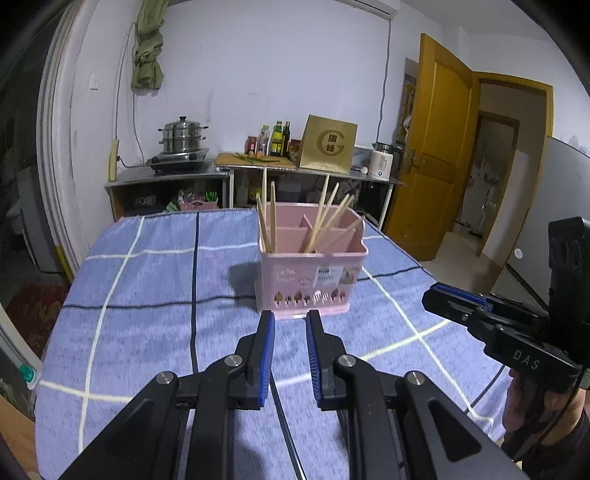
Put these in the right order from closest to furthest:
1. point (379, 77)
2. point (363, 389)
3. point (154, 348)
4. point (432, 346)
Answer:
point (363, 389) → point (154, 348) → point (432, 346) → point (379, 77)

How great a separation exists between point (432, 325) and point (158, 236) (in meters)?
0.60

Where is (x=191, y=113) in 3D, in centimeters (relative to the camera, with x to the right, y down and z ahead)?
(-69.3, -99.7, 121.1)

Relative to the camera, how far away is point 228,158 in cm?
117.0

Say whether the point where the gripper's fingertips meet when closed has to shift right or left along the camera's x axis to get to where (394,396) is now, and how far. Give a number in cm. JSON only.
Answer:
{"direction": "right", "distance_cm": 3.4}

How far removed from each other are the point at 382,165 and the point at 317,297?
1.23 meters

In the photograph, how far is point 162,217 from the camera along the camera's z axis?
0.52m

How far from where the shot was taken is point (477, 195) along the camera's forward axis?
2736 mm

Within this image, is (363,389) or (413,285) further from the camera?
(413,285)

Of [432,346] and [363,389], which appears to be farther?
[432,346]

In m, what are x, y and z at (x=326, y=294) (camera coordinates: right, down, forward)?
(0.050, 0.053, 0.325)

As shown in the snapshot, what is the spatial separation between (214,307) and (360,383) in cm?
29.3

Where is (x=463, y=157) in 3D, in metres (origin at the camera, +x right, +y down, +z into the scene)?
(1.496, -0.882, 1.405)

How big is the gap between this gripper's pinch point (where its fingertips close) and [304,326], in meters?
0.19

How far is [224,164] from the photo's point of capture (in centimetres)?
106.1

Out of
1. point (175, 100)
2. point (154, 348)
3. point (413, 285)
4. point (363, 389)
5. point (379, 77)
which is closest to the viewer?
point (363, 389)

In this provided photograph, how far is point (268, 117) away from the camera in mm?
1359

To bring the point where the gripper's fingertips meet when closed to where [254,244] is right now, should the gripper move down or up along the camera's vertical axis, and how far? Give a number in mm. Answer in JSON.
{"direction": "up", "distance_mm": 65}

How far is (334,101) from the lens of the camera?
1362mm

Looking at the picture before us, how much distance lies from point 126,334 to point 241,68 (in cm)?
164.9

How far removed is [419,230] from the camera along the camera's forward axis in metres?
1.71

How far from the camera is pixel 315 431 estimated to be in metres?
0.19

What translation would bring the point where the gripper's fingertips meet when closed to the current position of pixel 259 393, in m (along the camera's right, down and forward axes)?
(-0.011, 0.012, -0.062)

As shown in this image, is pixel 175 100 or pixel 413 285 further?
pixel 175 100

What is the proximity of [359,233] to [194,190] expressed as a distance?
1.11m

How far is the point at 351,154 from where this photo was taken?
1182 mm

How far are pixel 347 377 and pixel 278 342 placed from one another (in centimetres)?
23.2
